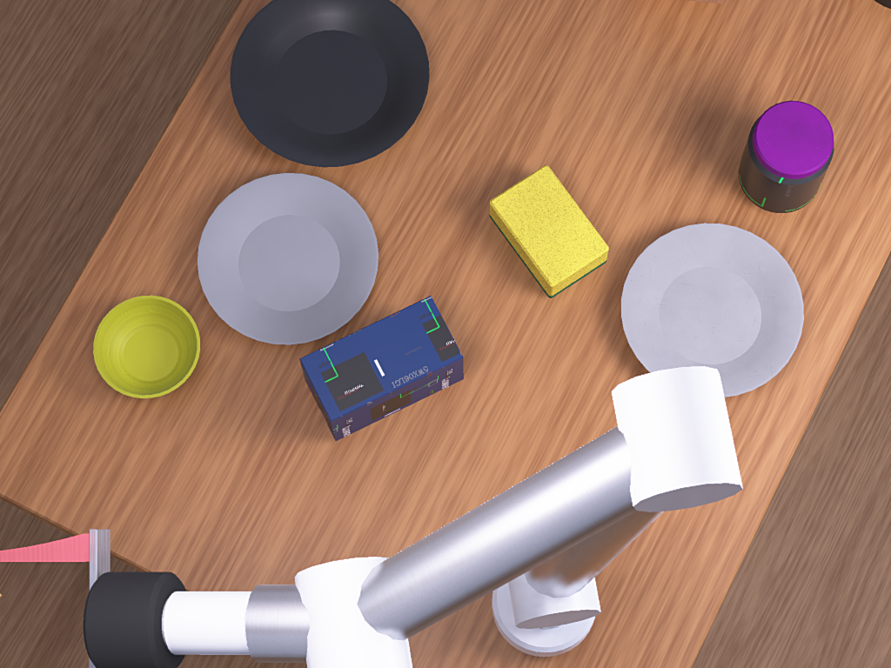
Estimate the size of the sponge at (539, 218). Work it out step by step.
Real size ≈ 10.8 cm
Endpoints: (514, 184), (582, 277)
Size in pixels = √((582 - 514)² + (277 - 184)²) = 115 px
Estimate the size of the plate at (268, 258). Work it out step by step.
Real size ≈ 17.0 cm
Endpoints: (197, 258), (378, 258)
Size in pixels = 378 - 197 = 181 px
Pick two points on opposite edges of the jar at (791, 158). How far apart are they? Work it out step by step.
Real size ≈ 7.7 cm
Endpoints: (747, 143), (827, 170)
Size in pixels = √((827 - 747)² + (170 - 143)²) = 84 px
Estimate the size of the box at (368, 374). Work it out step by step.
Real size ≈ 13.6 cm
Endpoints: (316, 400), (451, 334)
Size in pixels = √((451 - 316)² + (400 - 334)²) = 150 px
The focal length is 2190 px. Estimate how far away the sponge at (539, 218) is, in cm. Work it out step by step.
Distance from the camera = focal length · real size / size in pixels = 2190 · 10.8 / 115 = 205.7 cm
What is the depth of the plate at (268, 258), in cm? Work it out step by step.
Distance from the camera = focal length · real size / size in pixels = 2190 · 17.0 / 181 = 205.7 cm
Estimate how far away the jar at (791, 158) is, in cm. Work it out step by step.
Distance from the camera = focal length · real size / size in pixels = 2190 · 7.7 / 84 = 200.8 cm
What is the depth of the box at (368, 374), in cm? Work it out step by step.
Distance from the camera = focal length · real size / size in pixels = 2190 · 13.6 / 150 = 198.6 cm
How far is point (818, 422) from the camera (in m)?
2.755
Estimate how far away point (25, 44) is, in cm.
291.3
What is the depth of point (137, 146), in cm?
287.0
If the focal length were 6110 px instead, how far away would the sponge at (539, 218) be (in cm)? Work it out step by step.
Distance from the camera = focal length · real size / size in pixels = 6110 · 10.8 / 115 = 573.8 cm
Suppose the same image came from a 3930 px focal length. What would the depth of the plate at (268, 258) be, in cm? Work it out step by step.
Distance from the camera = focal length · real size / size in pixels = 3930 · 17.0 / 181 = 369.1 cm
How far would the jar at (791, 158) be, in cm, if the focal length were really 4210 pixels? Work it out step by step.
Distance from the camera = focal length · real size / size in pixels = 4210 · 7.7 / 84 = 385.9 cm
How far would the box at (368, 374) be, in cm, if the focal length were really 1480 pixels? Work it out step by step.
Distance from the camera = focal length · real size / size in pixels = 1480 · 13.6 / 150 = 134.2 cm
